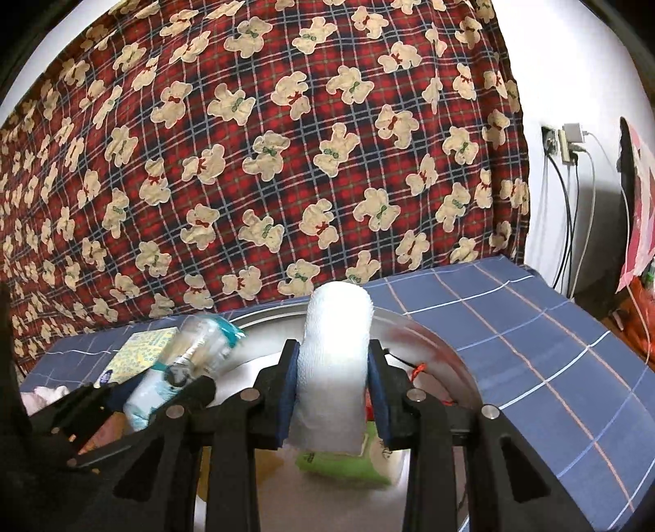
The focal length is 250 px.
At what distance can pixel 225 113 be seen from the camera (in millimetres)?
282

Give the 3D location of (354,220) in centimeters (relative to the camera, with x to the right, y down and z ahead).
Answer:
(3.8, -9.8, 39.2)

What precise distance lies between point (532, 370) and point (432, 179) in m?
0.325

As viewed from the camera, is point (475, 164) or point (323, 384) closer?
point (323, 384)

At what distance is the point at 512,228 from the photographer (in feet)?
1.298

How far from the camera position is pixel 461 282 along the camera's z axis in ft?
1.247

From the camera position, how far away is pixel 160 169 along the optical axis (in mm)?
291

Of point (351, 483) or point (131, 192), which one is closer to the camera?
point (351, 483)

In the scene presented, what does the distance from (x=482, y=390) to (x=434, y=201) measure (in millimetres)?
312

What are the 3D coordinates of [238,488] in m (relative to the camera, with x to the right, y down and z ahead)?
(-0.021, 0.047, 0.039)

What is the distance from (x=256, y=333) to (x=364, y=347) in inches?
7.36

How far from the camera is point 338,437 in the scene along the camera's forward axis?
0.300ft

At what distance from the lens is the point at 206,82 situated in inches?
9.69

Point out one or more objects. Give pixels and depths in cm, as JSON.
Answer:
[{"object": "white rolled gauze bandage", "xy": [334, 359], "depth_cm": 10.3}]

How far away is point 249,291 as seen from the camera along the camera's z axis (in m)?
0.421

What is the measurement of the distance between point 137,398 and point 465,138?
54.4cm

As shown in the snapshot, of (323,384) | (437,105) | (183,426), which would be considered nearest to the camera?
(183,426)

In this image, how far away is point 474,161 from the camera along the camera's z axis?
0.360 m
